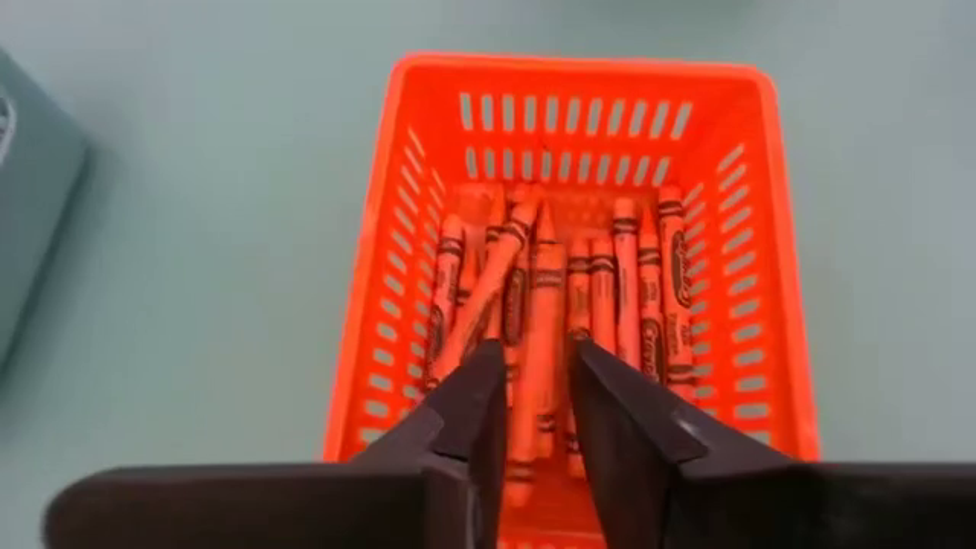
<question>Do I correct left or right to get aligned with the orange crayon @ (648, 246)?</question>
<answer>right</answer>
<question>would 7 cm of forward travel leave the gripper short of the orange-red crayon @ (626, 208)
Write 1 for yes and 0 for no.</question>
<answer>1</answer>
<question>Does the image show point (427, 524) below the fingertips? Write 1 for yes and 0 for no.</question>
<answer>1</answer>
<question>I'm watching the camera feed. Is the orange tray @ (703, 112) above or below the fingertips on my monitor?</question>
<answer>above</answer>
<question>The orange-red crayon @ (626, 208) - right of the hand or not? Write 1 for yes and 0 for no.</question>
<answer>1</answer>
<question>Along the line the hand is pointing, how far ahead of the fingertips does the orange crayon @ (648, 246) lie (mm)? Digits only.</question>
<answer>83</answer>
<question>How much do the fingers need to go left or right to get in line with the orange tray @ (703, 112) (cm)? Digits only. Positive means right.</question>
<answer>5.8</answer>
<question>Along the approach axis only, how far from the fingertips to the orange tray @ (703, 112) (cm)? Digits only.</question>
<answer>7.0</answer>
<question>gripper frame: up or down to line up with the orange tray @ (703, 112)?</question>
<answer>up</answer>
